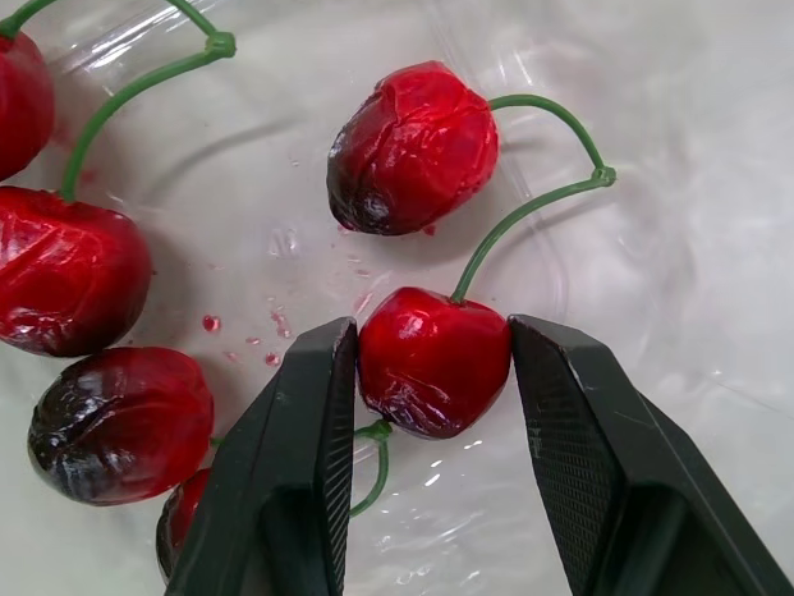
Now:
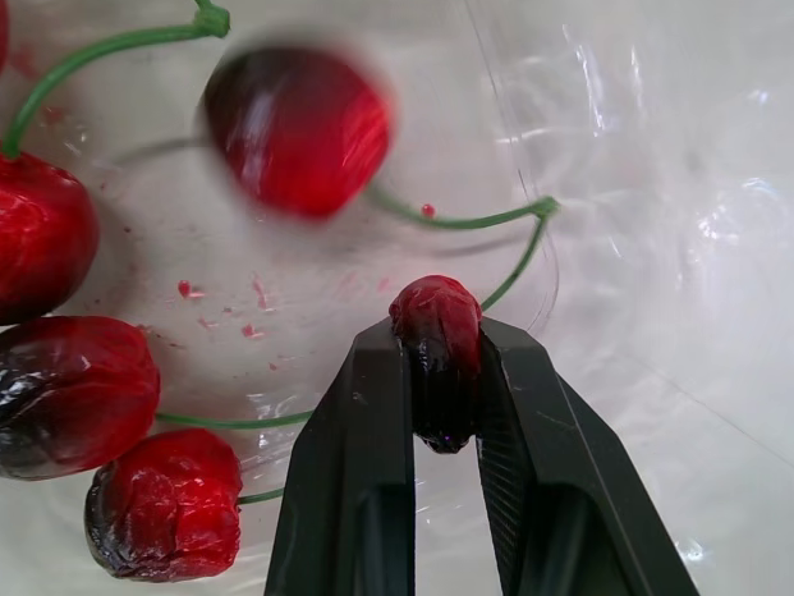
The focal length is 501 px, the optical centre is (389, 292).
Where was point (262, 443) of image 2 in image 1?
hidden
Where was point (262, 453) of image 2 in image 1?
hidden
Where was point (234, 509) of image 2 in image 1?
hidden
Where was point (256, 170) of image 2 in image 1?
moved
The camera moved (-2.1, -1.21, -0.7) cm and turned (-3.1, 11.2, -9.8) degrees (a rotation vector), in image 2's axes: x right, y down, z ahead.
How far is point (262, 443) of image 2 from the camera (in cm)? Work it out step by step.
Same point in image 1: hidden, so can't triangulate
Depth ≈ 12.0 cm
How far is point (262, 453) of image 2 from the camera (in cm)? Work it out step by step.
Same point in image 1: hidden, so can't triangulate
Depth ≈ 12.0 cm
